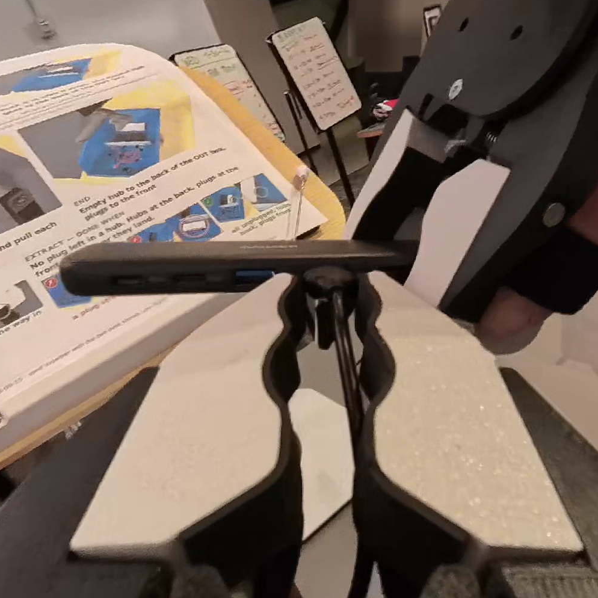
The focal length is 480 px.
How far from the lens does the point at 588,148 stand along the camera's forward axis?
0.11 meters

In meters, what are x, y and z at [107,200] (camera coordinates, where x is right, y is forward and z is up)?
(-0.129, 0.345, 0.066)

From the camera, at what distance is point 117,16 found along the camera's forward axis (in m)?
4.13

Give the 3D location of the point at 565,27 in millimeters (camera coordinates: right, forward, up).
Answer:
(61, 108, 61)

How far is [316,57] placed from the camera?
1.62m

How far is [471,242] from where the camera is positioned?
0.12 m

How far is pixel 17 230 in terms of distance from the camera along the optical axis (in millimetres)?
326

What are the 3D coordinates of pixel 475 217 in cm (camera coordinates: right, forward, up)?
(4.7, 12.6, 2.1)

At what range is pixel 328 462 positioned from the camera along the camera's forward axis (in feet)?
1.25

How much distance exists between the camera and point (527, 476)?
68 mm

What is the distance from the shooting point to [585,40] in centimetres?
10.8

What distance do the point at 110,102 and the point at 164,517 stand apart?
39.3 cm

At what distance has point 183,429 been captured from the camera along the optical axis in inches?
3.15
